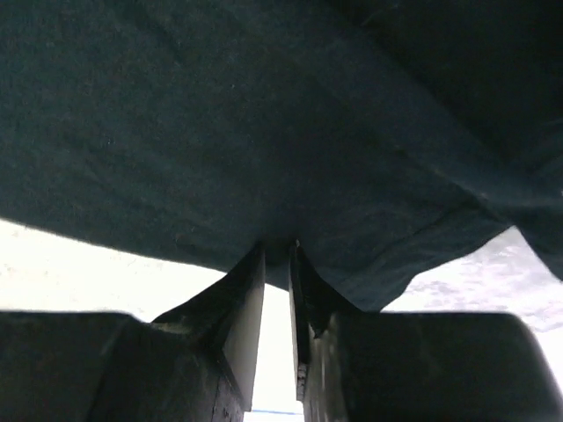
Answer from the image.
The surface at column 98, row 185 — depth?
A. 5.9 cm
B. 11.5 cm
B.
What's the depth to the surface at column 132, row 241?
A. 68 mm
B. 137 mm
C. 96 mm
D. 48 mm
B.
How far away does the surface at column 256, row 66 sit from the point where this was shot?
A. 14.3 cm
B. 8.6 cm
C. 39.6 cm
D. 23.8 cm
B.
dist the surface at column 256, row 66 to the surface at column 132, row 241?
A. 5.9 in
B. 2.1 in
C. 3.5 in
C.
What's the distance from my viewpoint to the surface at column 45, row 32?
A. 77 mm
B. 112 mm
A.
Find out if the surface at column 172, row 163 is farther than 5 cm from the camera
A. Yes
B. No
A.
